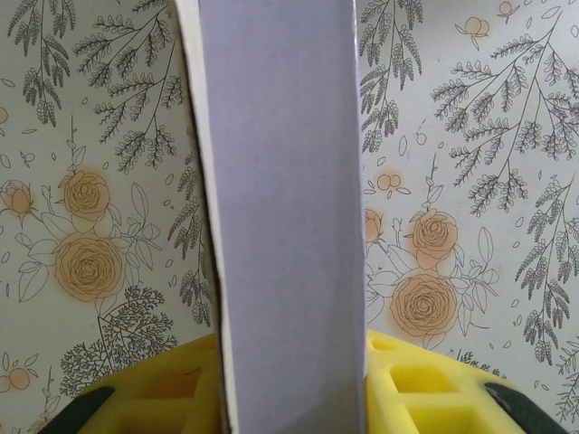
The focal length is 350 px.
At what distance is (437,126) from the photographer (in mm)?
199

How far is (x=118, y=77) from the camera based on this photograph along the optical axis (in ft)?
0.643

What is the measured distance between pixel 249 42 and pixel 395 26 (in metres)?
0.170

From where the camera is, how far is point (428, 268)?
20.3cm

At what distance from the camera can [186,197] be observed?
20.0 cm

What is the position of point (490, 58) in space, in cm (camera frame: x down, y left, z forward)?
(-9.0, -11.2, 19.7)

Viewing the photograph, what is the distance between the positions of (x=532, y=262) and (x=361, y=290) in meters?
0.189

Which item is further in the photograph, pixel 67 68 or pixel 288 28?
pixel 67 68

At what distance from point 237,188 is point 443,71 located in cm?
18.3

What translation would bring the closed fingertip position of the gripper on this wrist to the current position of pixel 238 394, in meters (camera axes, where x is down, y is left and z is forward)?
(-0.002, 0.012, -0.029)

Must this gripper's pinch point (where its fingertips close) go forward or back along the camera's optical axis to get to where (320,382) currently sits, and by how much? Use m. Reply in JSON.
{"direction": "back", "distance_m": 0.029}

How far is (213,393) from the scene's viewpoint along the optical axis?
62 millimetres

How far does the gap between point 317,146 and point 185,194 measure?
153 mm

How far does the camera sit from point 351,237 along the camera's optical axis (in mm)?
63

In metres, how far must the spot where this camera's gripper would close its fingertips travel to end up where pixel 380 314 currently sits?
0.123

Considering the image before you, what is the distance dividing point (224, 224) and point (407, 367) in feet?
0.153

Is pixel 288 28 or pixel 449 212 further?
pixel 449 212

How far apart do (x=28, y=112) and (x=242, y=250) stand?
20.5 cm

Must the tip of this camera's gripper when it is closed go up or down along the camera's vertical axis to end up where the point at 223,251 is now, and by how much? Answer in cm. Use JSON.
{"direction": "up", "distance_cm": 2.8}

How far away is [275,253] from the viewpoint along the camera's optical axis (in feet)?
0.204

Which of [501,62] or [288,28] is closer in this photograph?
[288,28]

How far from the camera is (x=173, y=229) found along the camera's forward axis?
0.201m

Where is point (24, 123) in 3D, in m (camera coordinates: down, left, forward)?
(-0.053, 0.151, 0.197)

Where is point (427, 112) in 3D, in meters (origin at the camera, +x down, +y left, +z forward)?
(-0.059, -0.076, 0.199)

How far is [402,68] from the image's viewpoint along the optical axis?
197mm
